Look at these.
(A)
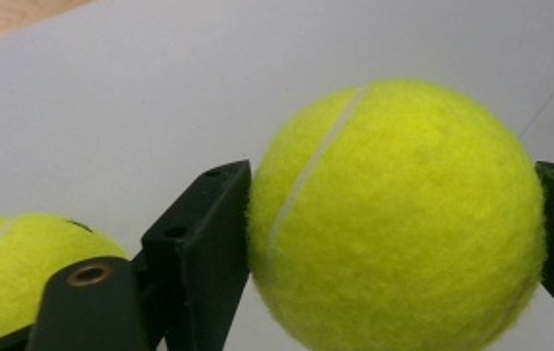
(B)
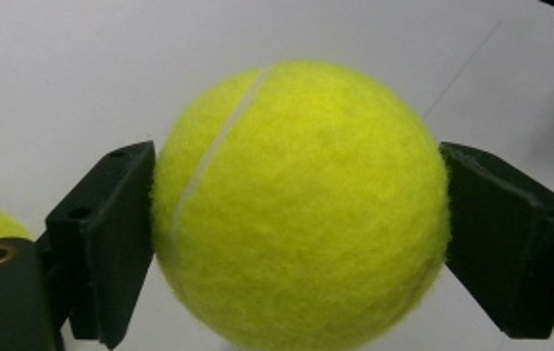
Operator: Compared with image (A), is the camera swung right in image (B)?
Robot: yes
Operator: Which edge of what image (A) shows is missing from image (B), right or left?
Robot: left
